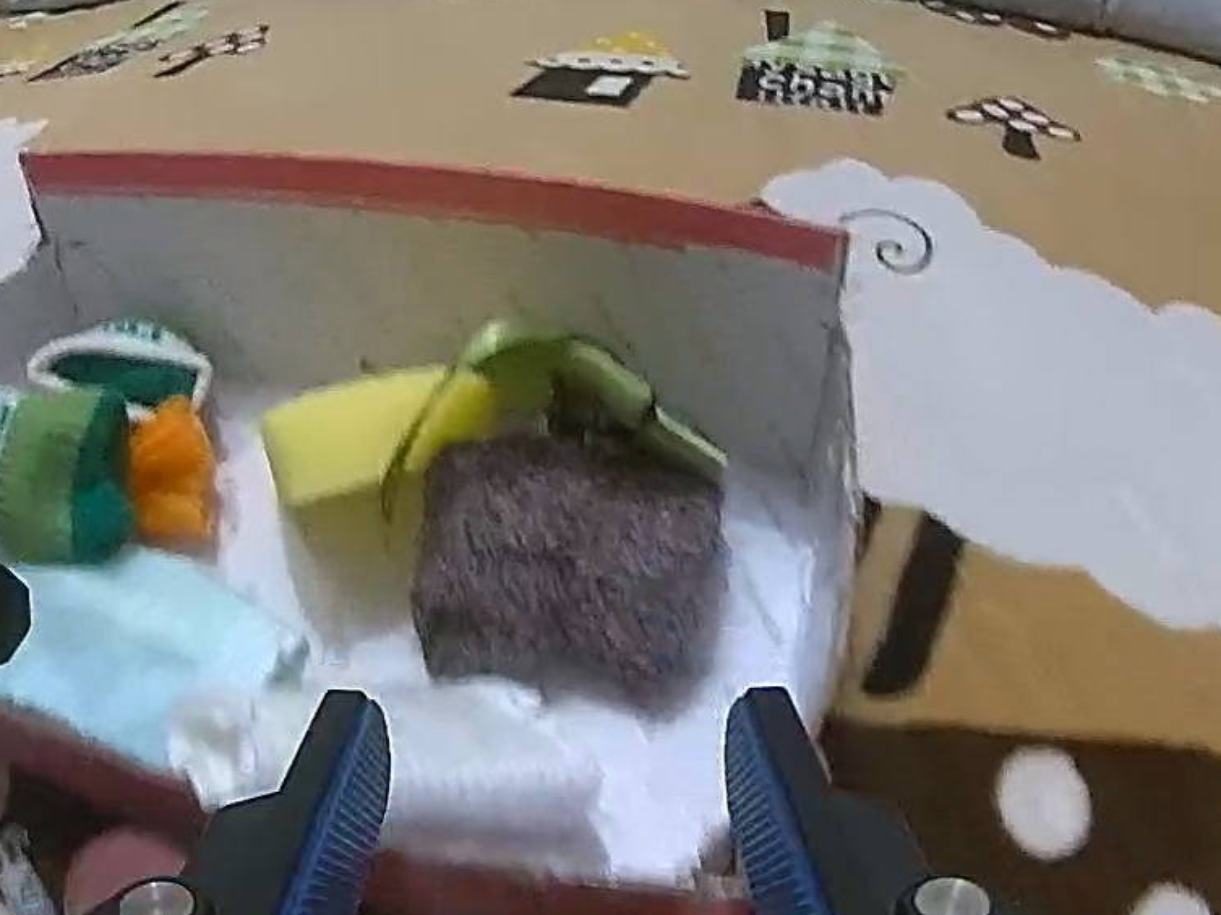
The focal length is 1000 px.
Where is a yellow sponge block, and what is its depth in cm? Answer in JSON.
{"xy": [331, 442], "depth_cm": 23.6}
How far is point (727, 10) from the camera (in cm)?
74.5
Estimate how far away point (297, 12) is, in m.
0.80
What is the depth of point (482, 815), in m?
0.18
